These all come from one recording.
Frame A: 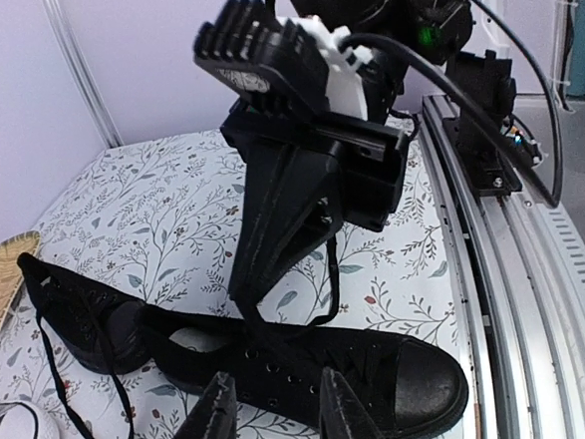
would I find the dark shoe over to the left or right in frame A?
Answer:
left
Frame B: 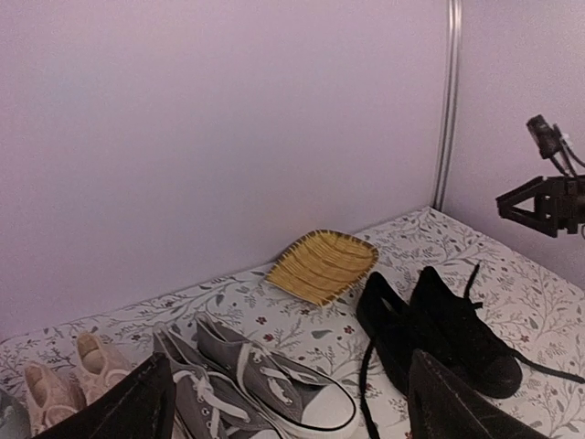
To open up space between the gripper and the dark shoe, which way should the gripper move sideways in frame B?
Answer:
left
